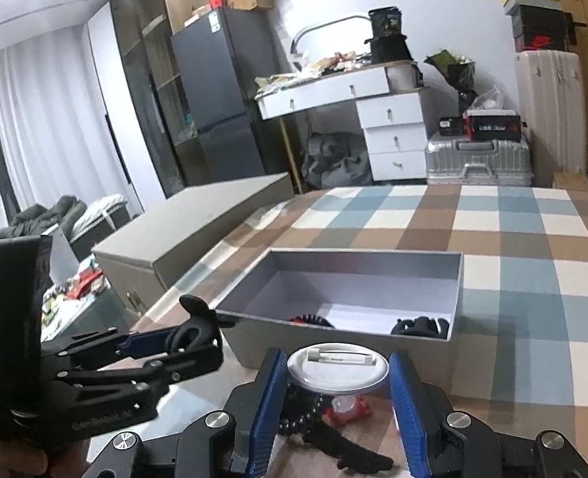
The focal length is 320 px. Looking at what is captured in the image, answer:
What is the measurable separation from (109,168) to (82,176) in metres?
0.312

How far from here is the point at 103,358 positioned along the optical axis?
19.6 cm

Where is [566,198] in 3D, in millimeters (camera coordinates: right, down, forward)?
(424, -80, 372)

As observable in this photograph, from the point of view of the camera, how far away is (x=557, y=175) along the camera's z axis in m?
1.060

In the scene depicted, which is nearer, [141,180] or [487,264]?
[487,264]

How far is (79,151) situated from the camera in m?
2.606

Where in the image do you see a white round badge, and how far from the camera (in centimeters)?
(338,372), 11.6 centimeters

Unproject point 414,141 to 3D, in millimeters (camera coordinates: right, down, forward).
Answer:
(605, -516, 1529)

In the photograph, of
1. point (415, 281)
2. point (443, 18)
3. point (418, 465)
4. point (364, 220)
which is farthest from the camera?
point (443, 18)

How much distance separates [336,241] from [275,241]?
4.12 inches

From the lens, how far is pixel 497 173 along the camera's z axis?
1141 mm

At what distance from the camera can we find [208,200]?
696 millimetres

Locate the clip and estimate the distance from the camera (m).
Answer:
(195, 325), 0.212 m

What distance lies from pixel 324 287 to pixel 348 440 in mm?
159

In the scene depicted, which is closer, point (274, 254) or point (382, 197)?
point (274, 254)

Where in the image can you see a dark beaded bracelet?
(309, 319)

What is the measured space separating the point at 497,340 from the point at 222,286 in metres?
0.333

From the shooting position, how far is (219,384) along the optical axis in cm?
25.9

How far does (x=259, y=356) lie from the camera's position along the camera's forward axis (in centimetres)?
25.1

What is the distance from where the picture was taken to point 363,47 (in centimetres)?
173.0
